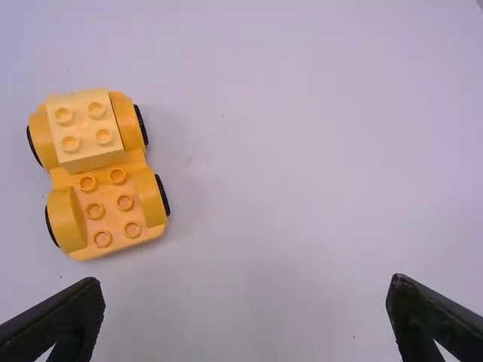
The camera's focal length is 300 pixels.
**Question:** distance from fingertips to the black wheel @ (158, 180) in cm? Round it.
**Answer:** Approximately 10 cm

